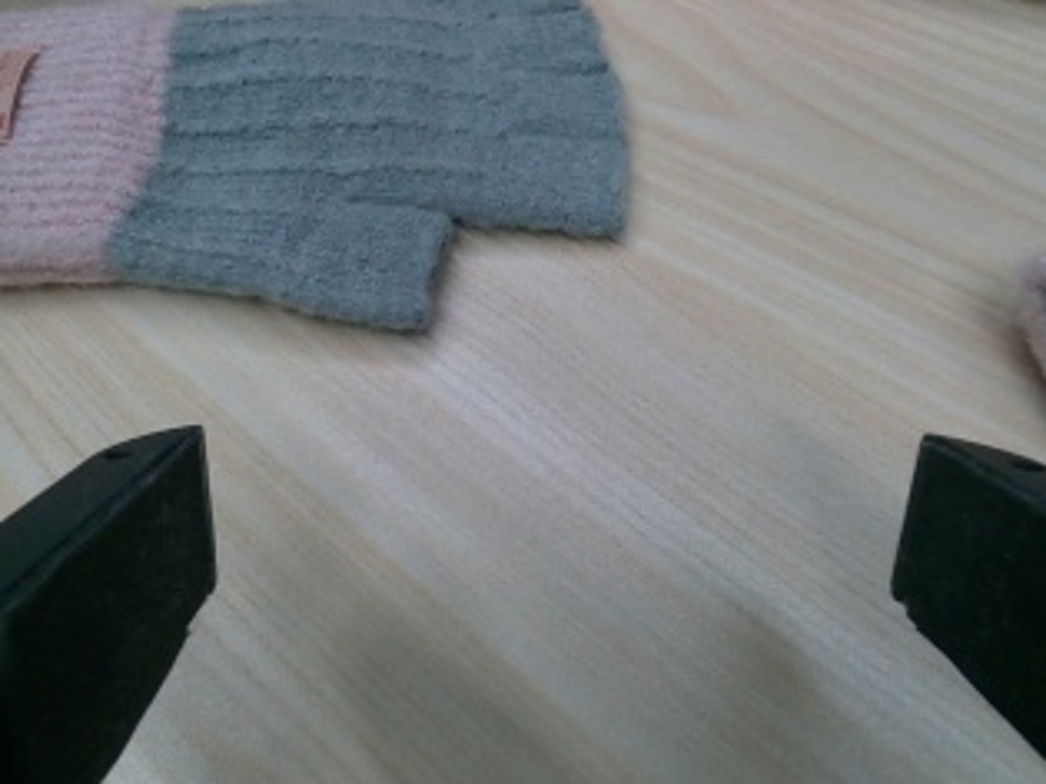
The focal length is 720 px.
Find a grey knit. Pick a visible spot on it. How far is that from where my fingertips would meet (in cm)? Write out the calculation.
Where the fingertips would meet: pixel (537, 440), depth ≈ 11.2 cm
Grey knit: pixel (380, 117), depth ≈ 16.2 cm
Forward = object depth − fingertip depth = 16.2 − 11.2 = 5.0 cm
Right of the fingertips ≈ -3.1 cm
Down from the fingertips ≈ -7.0 cm
Distance = √(forward² + right² + down²) = √(5.0² + (-3.1)² + (-7.0)²) = 9.1 cm
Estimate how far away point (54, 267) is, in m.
0.144
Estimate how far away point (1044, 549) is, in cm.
6.7
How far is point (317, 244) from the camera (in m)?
0.144
